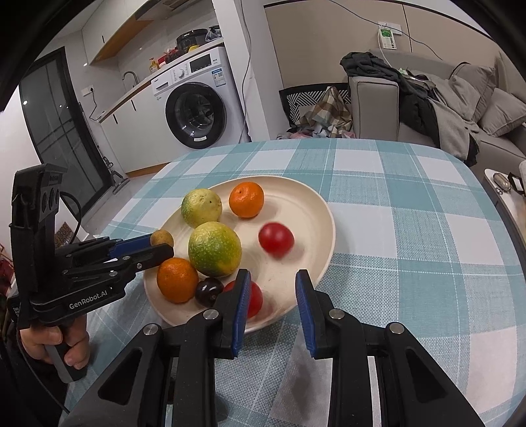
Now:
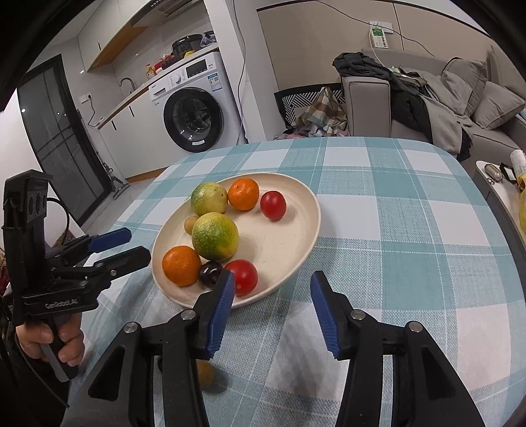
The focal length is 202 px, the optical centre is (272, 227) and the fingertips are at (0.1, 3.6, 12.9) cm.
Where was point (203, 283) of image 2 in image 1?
[200, 302]
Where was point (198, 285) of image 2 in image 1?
[195, 303]
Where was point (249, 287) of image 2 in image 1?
[254, 309]
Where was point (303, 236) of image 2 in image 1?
[314, 251]
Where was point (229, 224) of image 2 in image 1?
[230, 237]
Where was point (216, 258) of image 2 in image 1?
[216, 274]
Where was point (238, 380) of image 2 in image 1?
[240, 409]
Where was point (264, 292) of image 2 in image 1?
[270, 317]
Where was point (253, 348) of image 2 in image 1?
[257, 377]
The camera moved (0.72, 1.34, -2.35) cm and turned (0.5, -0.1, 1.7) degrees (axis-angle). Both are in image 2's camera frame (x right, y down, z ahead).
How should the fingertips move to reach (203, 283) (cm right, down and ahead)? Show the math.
Same point in image 1: (200, 302)
Lens distortion: too large to triangulate
Depth ≈ 17.7 cm
Right of the camera ≈ -6.5 cm
Down from the camera ≈ 5.3 cm
Offset = (right, down, depth) - fingertips = (-6.5, 5.3, 17.7) - (0.1, 3.6, 12.9) = (-6.6, 1.7, 4.8) cm
Between the fingers? no
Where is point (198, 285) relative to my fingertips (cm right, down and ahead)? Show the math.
Same point in image 1: (195, 303)
Lens distortion: too large to triangulate
Depth ≈ 18.7 cm
Right of the camera ≈ -7.4 cm
Down from the camera ≈ 5.8 cm
Offset = (right, down, depth) - fingertips = (-7.4, 5.8, 18.7) - (0.1, 3.6, 12.9) = (-7.5, 2.2, 5.8) cm
Between the fingers? no
